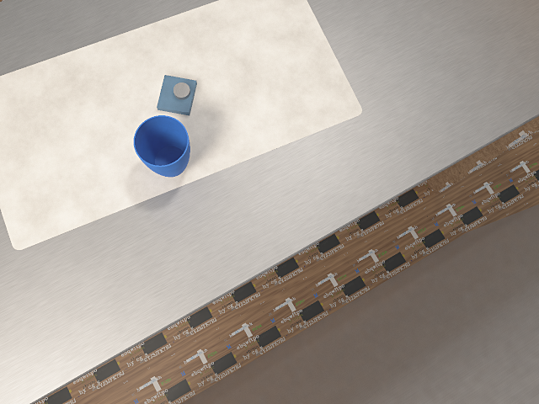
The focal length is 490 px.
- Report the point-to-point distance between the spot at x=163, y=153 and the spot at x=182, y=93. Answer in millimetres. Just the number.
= 106
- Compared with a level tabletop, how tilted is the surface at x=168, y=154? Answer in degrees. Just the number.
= 0
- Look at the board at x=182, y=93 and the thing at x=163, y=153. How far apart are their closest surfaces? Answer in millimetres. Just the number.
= 54
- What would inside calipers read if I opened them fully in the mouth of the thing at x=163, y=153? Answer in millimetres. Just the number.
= 76
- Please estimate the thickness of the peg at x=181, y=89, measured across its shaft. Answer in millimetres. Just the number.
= 27
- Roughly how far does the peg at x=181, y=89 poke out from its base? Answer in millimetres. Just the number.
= 9
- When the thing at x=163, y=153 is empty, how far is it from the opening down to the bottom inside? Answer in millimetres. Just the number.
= 94
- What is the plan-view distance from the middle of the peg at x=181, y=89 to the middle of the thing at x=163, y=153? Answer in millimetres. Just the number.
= 120
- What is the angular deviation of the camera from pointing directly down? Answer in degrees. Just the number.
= 14
